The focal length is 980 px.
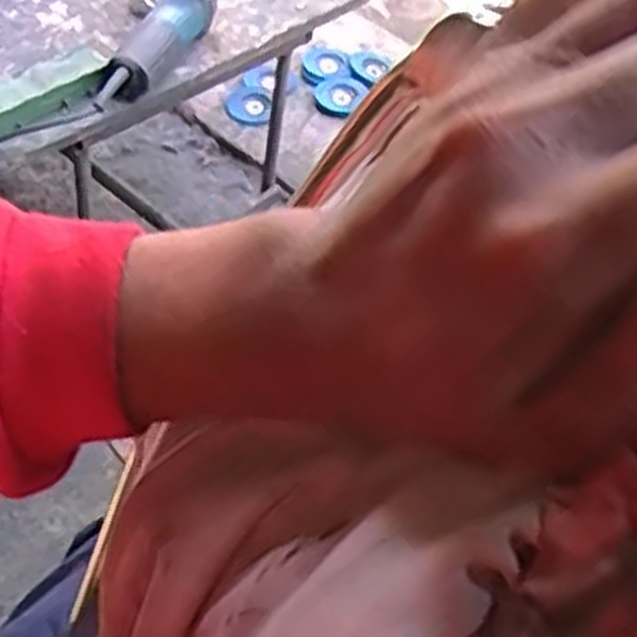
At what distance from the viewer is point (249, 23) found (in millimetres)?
1322

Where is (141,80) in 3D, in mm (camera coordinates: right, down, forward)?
(-213, -286, 1147)

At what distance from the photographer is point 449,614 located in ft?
0.660

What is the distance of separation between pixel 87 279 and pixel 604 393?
0.134m

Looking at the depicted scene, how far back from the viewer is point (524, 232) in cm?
17.0

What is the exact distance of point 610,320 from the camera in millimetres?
174

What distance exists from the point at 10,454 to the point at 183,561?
2.17 inches

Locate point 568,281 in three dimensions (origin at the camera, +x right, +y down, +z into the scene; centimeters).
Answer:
(4.2, -0.6, 17.3)

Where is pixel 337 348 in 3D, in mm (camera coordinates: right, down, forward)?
(4, 7, 223)

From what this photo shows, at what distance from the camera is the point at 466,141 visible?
0.181 meters

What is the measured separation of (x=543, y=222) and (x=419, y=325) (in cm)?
3.7

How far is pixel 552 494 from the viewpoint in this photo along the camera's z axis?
210 mm

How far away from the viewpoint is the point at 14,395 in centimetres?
24.7

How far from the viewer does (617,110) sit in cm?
17.9

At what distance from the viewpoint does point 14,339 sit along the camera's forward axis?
24.6cm
